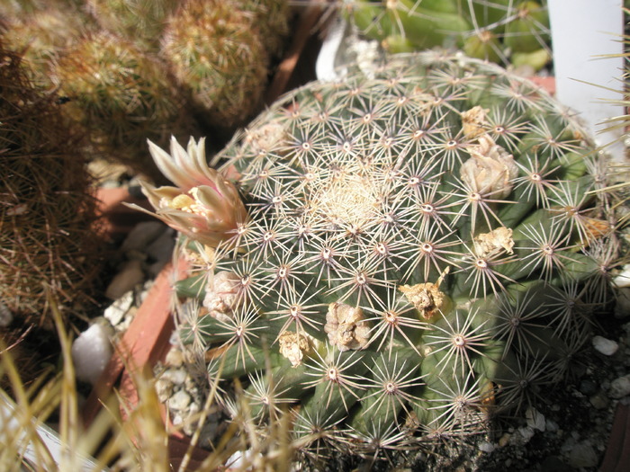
(1) the depth at the surface at 418,280?
Solution: 123 millimetres
(2) how far away is the cactus crown at 400,253 from the camera in this shot
Solution: 122 millimetres
(3) From the viewpoint of this shot, is the surface at 519,26 under 100 millimetres away? Return a boolean.
Solution: false
(4) Estimate how far from the lens the pebble at 92,352 is.
Solution: 166 millimetres
(5) If I'm looking through this camera, how far away is the surface at 456,87?
Solution: 149 millimetres
(6) Does the surface at 553,281 sit beyond the 300 millimetres mark from the camera? Return a boolean.
Solution: false
(7) Give me the direct distance from the pebble at 92,352 to the cactus crown at 400,253.
Solution: 90 millimetres
